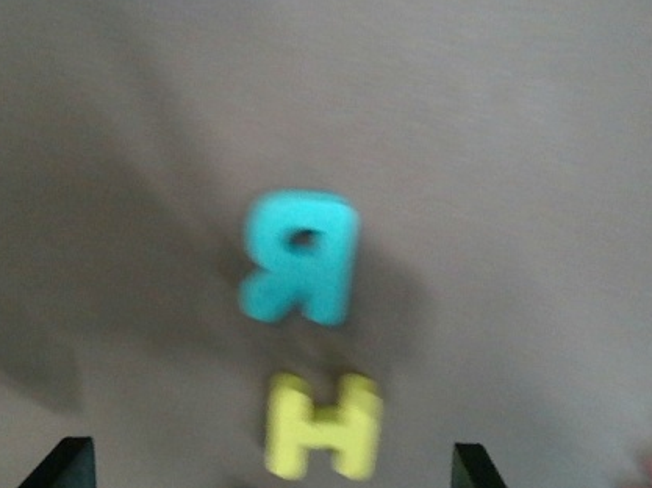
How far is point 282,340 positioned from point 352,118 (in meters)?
0.066

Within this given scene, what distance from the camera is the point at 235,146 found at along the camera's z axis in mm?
150

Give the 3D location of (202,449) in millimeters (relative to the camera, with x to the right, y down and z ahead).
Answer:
(-38, 63, 184)

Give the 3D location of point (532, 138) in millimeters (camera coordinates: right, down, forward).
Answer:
(53, -27, 157)

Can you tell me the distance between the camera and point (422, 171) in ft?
0.516

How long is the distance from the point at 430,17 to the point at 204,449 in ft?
0.453

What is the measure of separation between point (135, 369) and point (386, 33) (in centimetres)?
11.3

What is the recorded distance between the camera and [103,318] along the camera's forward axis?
16.4 cm

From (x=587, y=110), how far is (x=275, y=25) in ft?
0.267

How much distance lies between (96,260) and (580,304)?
0.136 meters

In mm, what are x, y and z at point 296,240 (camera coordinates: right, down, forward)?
(-8, -1, 158)

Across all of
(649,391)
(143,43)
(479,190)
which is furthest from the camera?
(649,391)

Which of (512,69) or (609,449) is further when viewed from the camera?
(609,449)

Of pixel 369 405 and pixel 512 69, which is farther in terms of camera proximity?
pixel 369 405

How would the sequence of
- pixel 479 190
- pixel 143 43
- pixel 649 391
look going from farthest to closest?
pixel 649 391 → pixel 479 190 → pixel 143 43

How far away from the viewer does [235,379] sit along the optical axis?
0.176m

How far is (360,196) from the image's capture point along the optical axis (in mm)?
158

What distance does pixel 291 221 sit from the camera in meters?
0.151

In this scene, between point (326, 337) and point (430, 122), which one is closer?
point (430, 122)

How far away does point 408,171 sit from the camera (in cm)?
15.7

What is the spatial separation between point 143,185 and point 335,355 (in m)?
0.072

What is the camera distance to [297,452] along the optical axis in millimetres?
178

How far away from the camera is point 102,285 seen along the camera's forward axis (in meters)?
0.160
